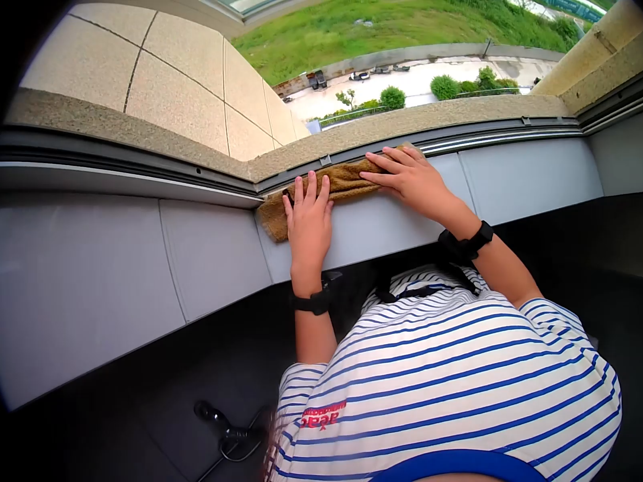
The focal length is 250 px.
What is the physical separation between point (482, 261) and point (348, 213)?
24.6 cm

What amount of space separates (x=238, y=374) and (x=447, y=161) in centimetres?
88.8

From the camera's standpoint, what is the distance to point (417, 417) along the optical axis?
0.470 ft

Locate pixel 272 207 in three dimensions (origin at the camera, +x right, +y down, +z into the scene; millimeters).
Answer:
(-97, -65, 472)

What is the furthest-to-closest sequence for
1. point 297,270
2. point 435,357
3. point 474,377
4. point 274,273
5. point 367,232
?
point 274,273
point 367,232
point 297,270
point 435,357
point 474,377

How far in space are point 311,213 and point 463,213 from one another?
242mm

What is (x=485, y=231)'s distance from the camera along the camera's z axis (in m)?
0.305

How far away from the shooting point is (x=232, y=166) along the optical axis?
1.688 ft

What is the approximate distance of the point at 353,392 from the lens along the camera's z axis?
0.652 feet

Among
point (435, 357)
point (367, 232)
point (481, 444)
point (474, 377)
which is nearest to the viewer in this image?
point (481, 444)

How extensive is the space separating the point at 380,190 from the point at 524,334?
1.043 feet

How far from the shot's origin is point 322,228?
1.327ft

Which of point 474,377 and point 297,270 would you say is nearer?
point 474,377

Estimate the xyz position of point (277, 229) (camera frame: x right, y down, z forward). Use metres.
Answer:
(-0.085, -0.023, 0.472)

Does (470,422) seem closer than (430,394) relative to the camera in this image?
Yes

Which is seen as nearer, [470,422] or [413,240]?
[470,422]

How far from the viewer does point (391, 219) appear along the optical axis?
431 mm

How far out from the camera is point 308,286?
1.264 ft

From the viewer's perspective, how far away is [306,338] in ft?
1.269

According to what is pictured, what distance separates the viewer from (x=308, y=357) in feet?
1.258

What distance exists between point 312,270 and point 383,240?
0.144 metres

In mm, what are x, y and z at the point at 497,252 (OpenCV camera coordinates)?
(260, 14, 301)

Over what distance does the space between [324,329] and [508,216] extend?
40.5 cm
